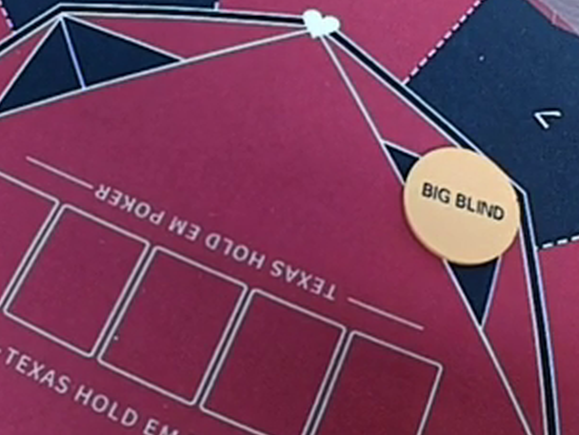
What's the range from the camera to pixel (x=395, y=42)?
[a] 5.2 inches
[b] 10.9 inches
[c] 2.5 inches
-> b
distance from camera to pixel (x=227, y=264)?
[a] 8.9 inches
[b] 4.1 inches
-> a
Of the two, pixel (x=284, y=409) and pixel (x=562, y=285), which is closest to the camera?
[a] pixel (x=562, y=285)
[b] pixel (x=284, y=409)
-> b
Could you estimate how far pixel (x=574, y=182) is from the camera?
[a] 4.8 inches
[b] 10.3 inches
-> b
